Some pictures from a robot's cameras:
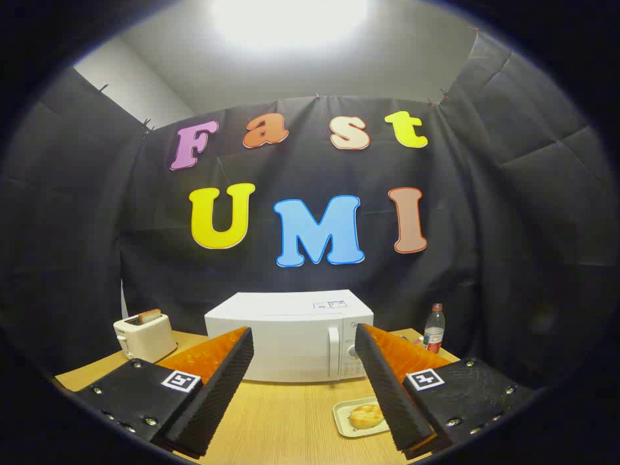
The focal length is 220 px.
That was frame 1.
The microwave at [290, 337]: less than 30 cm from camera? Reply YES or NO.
NO
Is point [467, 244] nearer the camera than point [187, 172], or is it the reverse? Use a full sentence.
Measured from the camera, the closer of point [467, 244] and point [187, 172] is point [467, 244].
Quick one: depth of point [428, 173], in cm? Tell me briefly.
The camera is separated from point [428, 173] by 84.1 cm.
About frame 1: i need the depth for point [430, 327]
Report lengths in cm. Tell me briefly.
The depth of point [430, 327] is 49.2 cm.
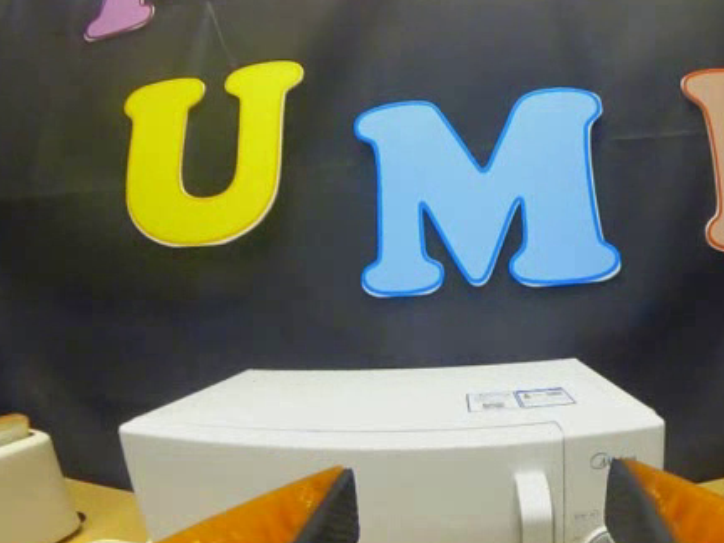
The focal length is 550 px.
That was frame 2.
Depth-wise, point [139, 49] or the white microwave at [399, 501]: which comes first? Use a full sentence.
Depth-wise, of point [139, 49] and the white microwave at [399, 501], the nearer is the white microwave at [399, 501].
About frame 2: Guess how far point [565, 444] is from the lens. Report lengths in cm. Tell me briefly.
From the lens, point [565, 444] is about 32.0 cm away.
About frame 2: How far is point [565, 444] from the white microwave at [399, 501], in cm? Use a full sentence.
As the crow flies, point [565, 444] to the white microwave at [399, 501] is 11.9 cm.
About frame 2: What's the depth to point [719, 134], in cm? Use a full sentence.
The estimated depth of point [719, 134] from the camera is 61.2 cm.
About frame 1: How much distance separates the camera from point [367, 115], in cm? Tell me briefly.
Point [367, 115] has a depth from the camera of 92.9 cm.
